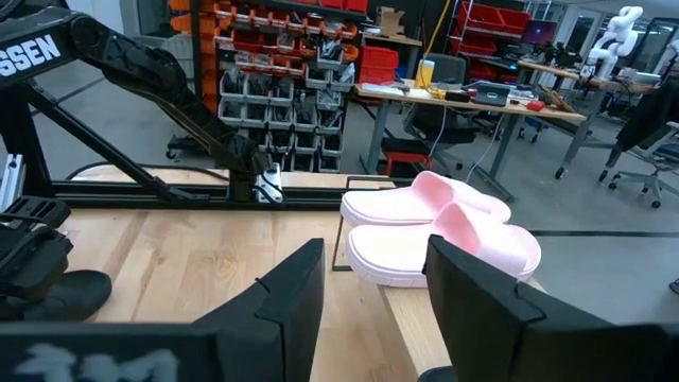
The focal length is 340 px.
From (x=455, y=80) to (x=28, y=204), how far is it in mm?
3045

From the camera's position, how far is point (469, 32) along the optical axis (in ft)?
14.74

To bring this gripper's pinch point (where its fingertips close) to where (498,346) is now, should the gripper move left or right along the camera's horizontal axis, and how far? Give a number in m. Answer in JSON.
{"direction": "right", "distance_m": 0.019}

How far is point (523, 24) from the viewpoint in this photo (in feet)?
14.25

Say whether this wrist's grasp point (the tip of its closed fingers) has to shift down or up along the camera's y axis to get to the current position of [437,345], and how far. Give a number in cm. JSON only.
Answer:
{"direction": "down", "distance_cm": 11.8}

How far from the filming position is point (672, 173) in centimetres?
352.5

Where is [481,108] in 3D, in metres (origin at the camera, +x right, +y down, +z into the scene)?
(0.973, -0.586, 2.368)

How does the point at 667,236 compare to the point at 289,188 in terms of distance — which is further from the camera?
the point at 667,236

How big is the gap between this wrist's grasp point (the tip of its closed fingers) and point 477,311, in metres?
0.04

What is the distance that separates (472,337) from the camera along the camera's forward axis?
7.4cm

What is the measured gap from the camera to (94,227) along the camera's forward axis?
0.60 m

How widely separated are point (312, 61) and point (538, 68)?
8.880 feet

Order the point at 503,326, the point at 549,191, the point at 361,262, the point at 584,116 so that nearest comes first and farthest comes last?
the point at 503,326, the point at 361,262, the point at 584,116, the point at 549,191

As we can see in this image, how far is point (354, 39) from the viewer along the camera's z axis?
219.4 centimetres

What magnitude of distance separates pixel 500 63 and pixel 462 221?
14.649ft

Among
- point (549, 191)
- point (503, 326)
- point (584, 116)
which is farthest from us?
point (549, 191)

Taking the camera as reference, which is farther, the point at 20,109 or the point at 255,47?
the point at 255,47

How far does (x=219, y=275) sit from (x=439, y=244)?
515 millimetres

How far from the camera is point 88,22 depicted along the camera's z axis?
347 millimetres

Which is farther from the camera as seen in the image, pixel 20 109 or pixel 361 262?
pixel 20 109

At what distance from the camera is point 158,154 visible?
267.3cm

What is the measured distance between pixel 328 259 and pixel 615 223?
10.184ft

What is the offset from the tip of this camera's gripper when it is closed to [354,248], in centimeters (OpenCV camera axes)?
(0.4, 4.0, 25.2)

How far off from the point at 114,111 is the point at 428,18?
3.74 m

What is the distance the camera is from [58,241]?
0.33m

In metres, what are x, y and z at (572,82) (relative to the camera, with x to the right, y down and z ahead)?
(2.323, -1.114, 3.402)

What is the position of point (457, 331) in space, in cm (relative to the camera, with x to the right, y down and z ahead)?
(2.8, 3.3, 8.1)
